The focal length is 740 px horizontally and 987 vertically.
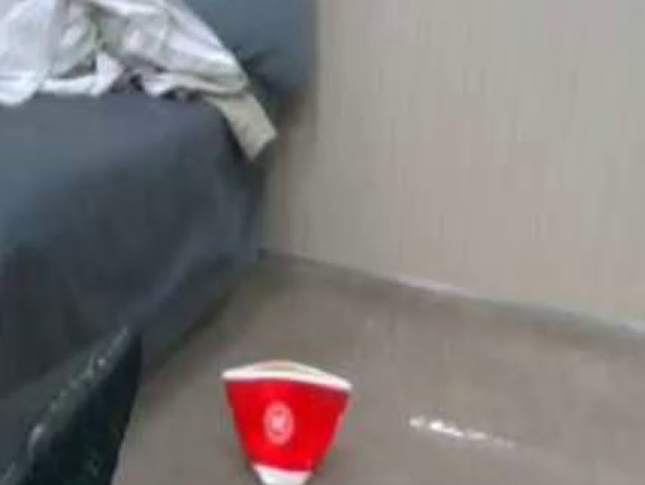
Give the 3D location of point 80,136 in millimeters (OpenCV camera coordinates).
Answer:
(-279, -90, 891)

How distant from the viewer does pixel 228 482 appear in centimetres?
85.7

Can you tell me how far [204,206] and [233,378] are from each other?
0.250 metres

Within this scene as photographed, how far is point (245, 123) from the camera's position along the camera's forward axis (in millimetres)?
1144

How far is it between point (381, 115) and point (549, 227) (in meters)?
0.335

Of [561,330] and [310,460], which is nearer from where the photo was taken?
[310,460]

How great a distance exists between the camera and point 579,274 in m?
1.317

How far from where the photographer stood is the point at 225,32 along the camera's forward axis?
122.2 cm

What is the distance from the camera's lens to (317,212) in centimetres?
140.9

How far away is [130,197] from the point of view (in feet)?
2.903

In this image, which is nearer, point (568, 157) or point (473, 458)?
point (473, 458)

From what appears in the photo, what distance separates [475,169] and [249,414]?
2.098 ft

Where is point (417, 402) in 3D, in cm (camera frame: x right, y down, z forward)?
(13.9, 17.3, 105.0)

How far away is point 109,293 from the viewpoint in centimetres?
86.1

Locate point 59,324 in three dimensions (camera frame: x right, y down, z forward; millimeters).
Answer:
(-269, 64, 772)

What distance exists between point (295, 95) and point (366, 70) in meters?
0.132

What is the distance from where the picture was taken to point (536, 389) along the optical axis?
43.81 inches

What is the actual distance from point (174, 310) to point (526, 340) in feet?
1.943

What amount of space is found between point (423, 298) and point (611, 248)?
0.339m

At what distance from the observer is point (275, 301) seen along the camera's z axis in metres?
1.276

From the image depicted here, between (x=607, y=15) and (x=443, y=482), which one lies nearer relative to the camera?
(x=443, y=482)
